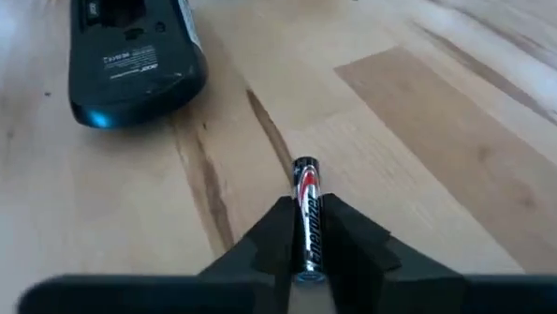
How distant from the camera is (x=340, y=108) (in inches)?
4.84

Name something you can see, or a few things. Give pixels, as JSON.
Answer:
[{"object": "battery", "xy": [305, 215]}, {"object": "black computer mouse", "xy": [128, 51]}]

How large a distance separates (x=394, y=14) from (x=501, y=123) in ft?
0.27

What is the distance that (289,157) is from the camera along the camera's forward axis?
108mm

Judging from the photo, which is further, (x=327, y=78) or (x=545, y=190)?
(x=327, y=78)

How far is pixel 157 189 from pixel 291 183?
0.05 metres

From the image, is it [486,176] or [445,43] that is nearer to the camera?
[486,176]

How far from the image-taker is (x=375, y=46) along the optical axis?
0.14 metres

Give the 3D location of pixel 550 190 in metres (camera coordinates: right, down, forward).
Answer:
(0.088, 0.011, 0.096)

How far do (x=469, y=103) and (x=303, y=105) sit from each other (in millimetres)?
66

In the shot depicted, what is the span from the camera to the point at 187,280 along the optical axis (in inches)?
1.37

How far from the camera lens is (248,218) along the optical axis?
9.3 cm

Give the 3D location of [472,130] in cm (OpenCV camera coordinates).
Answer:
(7.2, -1.0, 11.2)

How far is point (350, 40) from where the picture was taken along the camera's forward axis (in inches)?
5.87

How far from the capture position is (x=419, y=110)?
120 mm

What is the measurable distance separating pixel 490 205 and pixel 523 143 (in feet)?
0.10

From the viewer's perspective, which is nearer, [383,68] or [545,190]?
[545,190]

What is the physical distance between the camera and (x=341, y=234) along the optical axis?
8.0 centimetres
